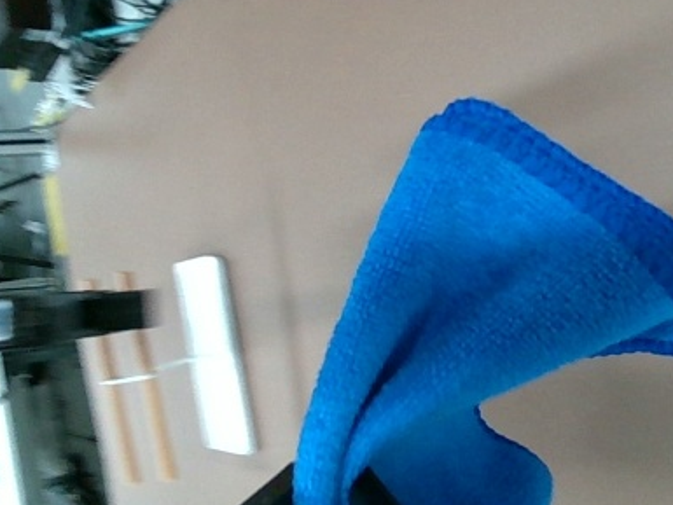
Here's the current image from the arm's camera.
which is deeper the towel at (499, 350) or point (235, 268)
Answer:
Point (235, 268).
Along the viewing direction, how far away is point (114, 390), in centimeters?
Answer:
Approximately 115 centimeters.
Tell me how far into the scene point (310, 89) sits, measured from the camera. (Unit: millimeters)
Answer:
Approximately 631 millimeters.
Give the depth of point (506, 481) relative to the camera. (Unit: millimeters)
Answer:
Approximately 161 millimeters.
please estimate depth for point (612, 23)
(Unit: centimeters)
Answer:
Approximately 39 centimeters.
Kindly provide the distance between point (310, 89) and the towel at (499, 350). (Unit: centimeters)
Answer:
Approximately 52 centimeters.
